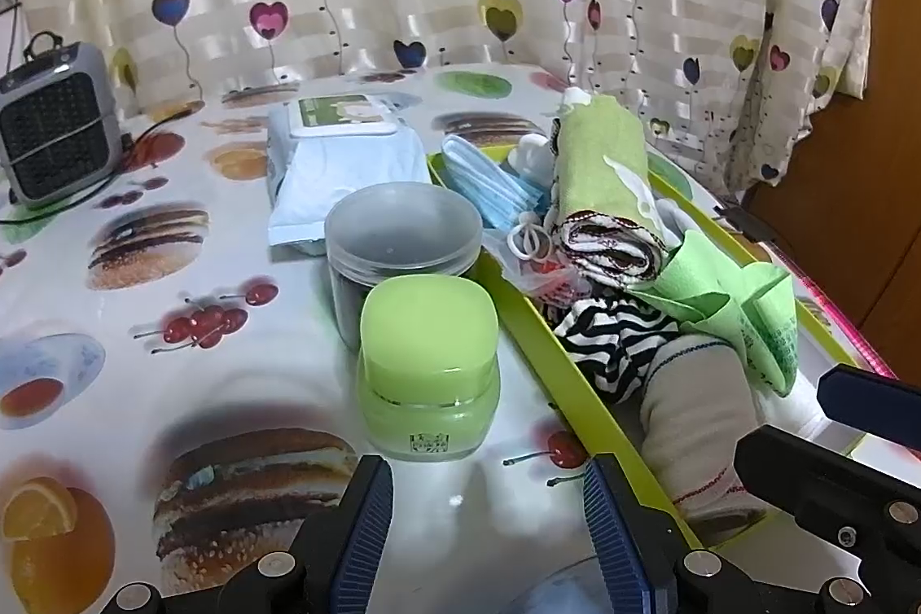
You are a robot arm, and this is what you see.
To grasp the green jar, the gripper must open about five centimetres.
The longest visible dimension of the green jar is seven centimetres.
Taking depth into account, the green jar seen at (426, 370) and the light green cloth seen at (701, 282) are twelve centimetres apart.
